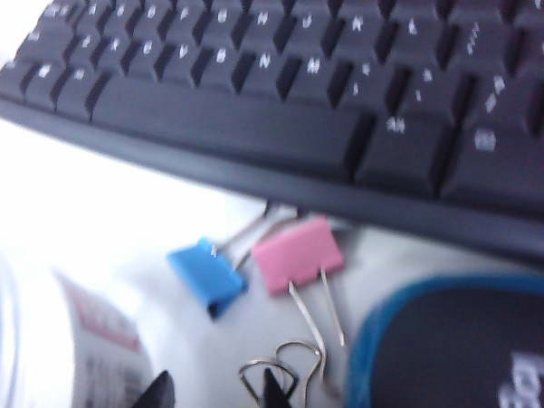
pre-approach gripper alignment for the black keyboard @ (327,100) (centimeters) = right 3.0, up 4.3
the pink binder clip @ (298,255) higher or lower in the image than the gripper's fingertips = higher
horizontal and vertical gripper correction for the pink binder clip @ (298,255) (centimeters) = right 2.0, up 0.5
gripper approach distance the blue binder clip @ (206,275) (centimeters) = 4.0
